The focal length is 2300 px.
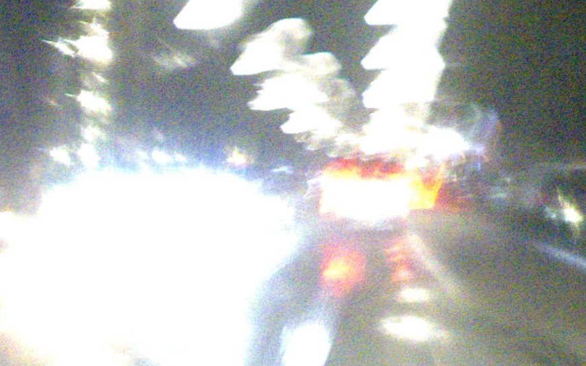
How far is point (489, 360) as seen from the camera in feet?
57.3

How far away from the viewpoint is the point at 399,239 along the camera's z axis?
57962 mm

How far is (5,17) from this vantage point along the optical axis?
6385cm

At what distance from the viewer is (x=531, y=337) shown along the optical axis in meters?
19.6

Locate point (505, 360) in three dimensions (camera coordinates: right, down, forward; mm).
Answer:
(1610, 1343, 17408)

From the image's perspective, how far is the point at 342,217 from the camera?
5799 centimetres

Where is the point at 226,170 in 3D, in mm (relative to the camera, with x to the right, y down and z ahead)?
(-1838, -334, 63364)

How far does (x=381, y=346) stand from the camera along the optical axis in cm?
1850

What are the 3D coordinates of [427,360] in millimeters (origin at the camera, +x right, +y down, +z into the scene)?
(1029, 1351, 17524)

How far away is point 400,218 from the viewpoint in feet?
189

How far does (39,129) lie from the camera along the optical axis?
64.1m

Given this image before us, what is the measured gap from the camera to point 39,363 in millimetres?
17219
